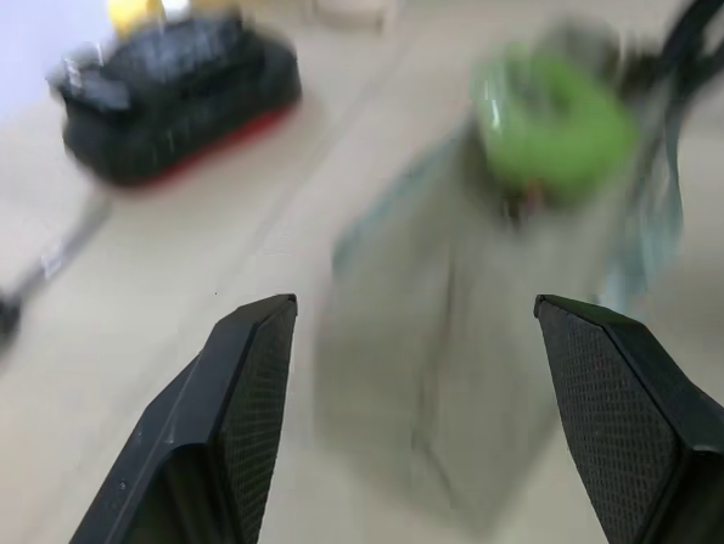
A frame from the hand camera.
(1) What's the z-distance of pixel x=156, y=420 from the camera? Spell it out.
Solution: six centimetres
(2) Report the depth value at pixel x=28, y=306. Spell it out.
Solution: thirty-six centimetres
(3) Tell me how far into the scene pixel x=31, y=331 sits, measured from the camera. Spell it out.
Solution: thirty-five centimetres
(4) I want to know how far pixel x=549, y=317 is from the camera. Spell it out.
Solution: ten centimetres
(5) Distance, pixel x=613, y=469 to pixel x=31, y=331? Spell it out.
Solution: thirty-nine centimetres
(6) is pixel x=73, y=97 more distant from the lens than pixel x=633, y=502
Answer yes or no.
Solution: yes
